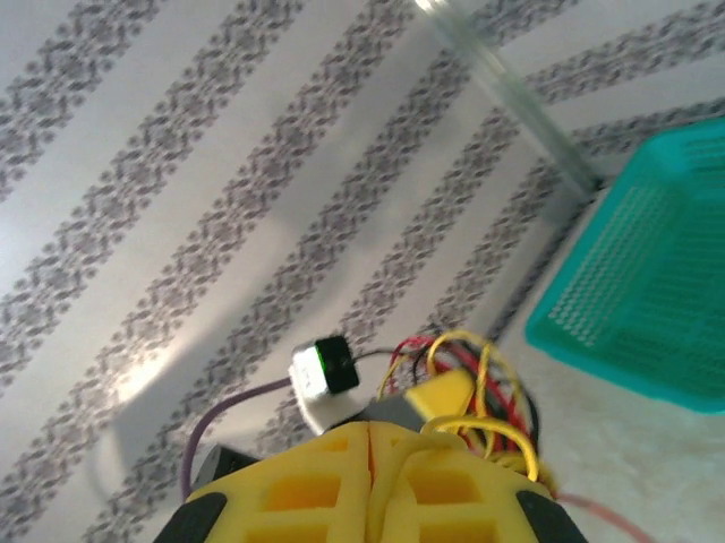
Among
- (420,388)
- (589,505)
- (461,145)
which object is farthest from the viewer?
(461,145)

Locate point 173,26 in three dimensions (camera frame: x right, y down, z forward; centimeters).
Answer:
(-25.4, -33.6, 59.2)

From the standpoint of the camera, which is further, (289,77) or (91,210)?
(289,77)

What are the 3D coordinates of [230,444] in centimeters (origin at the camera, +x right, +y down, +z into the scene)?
(-21.2, 26.9, 71.1)

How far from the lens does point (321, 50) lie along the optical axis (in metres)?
0.662

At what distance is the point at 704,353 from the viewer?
0.493 metres

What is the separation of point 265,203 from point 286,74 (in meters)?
0.191

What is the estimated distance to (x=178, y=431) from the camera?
681 mm

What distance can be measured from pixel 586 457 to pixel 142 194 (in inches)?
26.29

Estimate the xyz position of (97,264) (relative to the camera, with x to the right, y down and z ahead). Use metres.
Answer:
(-0.364, -0.017, 0.607)

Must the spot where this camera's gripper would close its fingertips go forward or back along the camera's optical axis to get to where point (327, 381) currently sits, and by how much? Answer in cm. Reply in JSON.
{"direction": "forward", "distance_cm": 21.4}

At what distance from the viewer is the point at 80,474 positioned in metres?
0.643

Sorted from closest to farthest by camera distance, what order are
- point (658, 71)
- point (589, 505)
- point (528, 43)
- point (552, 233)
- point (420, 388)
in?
point (420, 388) < point (589, 505) < point (658, 71) < point (528, 43) < point (552, 233)

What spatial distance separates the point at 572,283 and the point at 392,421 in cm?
41.9

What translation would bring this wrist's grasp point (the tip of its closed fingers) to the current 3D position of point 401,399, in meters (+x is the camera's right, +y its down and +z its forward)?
(0.023, 0.040, 0.179)

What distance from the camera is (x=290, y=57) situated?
65.0 centimetres

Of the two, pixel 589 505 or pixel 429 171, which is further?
pixel 429 171

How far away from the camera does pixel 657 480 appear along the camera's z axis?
460 mm

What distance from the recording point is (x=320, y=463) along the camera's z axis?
0.072m

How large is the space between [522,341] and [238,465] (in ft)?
1.791

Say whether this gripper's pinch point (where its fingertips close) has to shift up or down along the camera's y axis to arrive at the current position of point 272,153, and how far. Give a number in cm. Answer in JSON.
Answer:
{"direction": "up", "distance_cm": 21.9}

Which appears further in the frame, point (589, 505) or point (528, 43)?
point (528, 43)

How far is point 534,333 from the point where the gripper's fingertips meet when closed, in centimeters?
53.1

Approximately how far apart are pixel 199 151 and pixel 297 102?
0.525ft

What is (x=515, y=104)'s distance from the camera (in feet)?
2.518

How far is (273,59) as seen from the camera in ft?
2.106

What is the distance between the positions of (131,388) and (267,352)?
0.202 m
